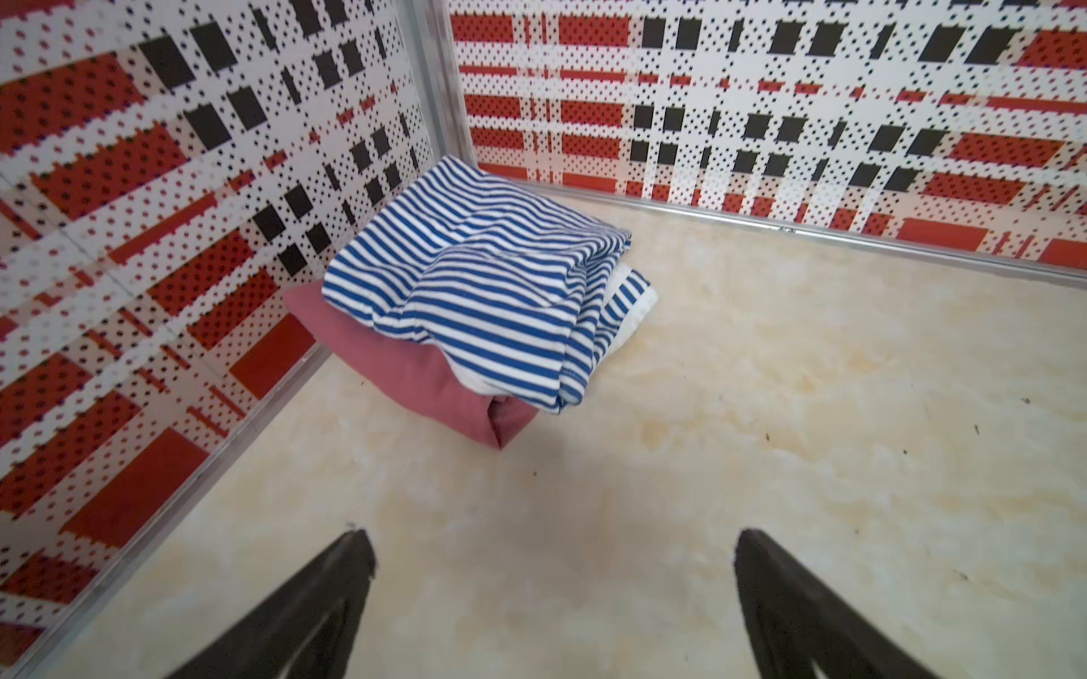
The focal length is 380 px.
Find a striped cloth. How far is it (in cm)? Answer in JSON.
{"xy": [477, 270], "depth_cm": 24.1}
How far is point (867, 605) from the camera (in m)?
0.183
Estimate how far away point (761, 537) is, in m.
0.088
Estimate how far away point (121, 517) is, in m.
0.254
